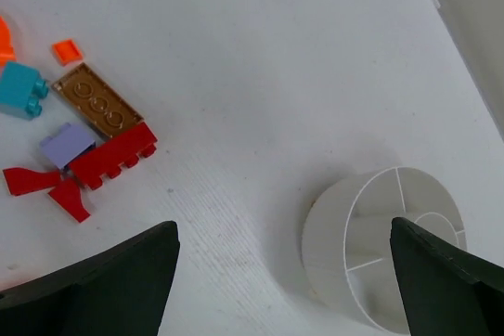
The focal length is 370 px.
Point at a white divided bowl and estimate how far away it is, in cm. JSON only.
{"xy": [339, 269], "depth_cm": 29.5}
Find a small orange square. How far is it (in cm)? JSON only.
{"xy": [67, 51], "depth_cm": 29.5}
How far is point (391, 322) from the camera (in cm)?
33.7
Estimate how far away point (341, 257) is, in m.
0.291
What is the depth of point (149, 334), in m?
0.119
